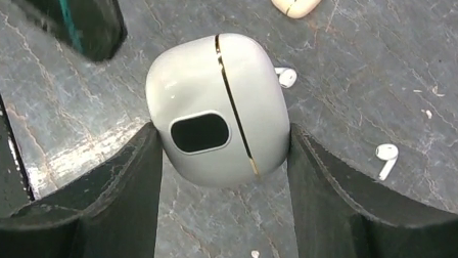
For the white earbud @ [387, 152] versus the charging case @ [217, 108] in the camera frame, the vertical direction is down.
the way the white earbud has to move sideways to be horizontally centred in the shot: left.
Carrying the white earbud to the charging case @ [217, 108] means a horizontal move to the left in the frame.
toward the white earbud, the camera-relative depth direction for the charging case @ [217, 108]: farther
